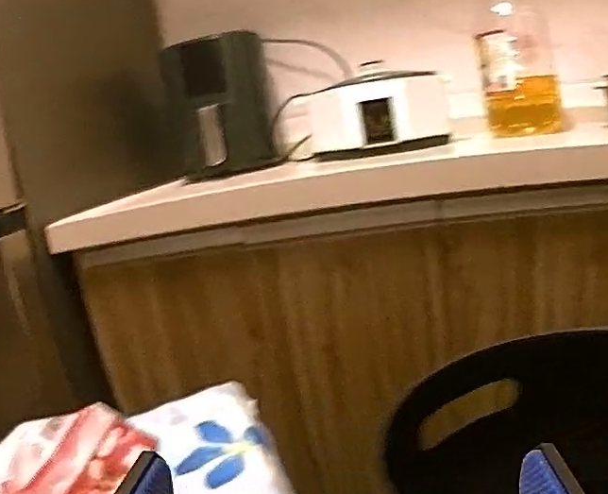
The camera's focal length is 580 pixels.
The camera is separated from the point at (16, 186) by 861 mm.
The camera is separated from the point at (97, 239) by 900 mm.
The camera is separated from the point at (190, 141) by 1133 mm.
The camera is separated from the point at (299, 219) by 830 mm.
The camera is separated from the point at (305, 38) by 1300 mm.
